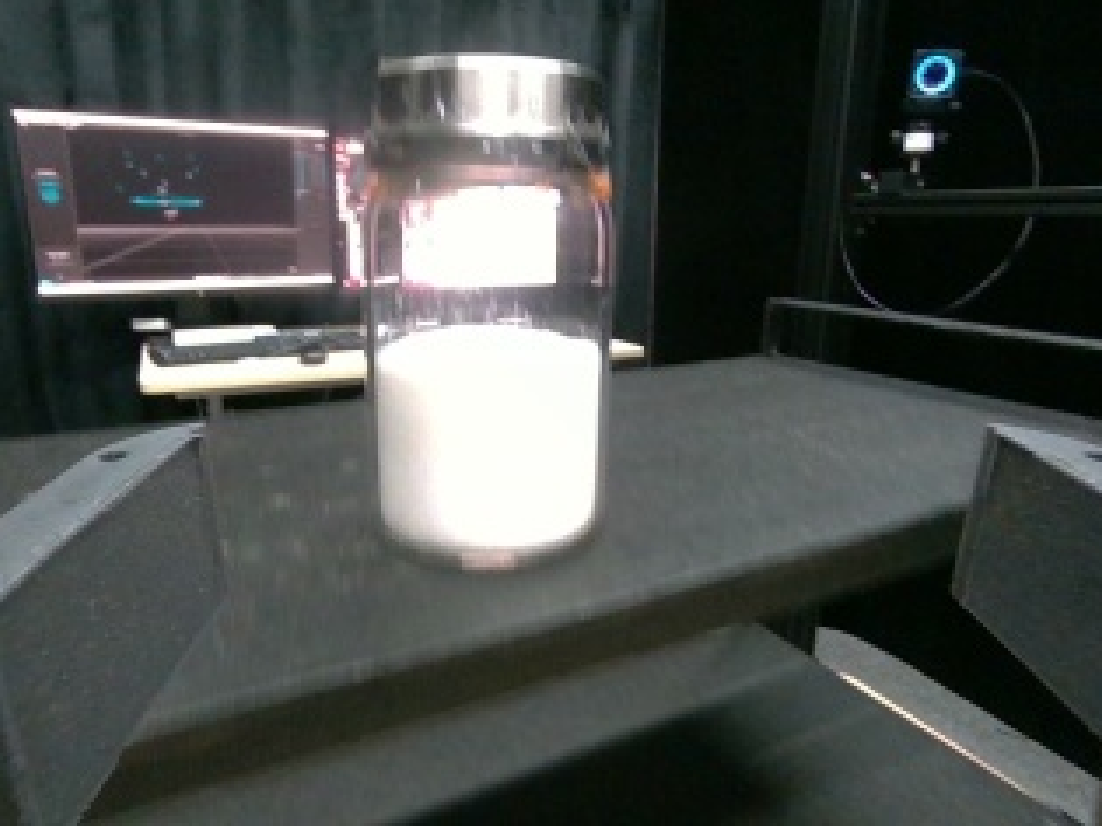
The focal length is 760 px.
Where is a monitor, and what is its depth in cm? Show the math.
Pixel: (180, 204)
Endpoints: (26, 202), (337, 202)
Size in pixels = 337 - 26 = 311 px
True size ≈ 69.7 cm
Distance from the camera = focal length * true size / size in pixels = 760 * 69.7 / 311 = 170.3 cm
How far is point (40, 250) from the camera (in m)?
1.636
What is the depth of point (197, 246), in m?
1.790
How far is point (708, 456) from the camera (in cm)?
27.6
